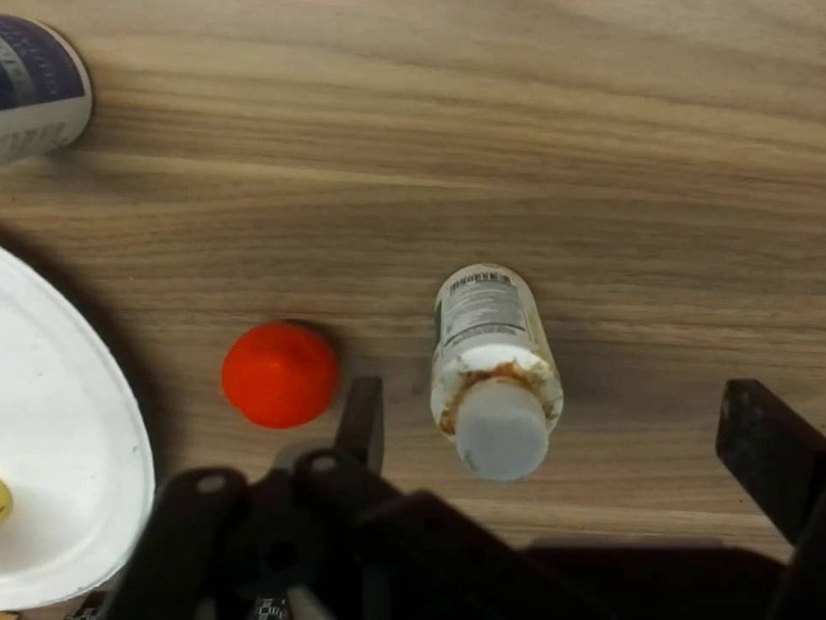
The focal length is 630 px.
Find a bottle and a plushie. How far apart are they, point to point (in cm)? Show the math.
Bottle: pixel (485, 318), depth: about 20.7 cm
Plushie: pixel (279, 375), depth: about 23.2 cm
Offset in the image plane: about 7.7 cm
Depth offset = 23.2 - 20.7 = 2.5 cm
Distance = sqrt(offset in the image plane^2 + depth offset^2) = sqrt(7.7^2 + 2.5^2) = 8.1 cm
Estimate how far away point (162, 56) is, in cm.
22.9
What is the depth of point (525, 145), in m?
0.237
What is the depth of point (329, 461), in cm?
11.4
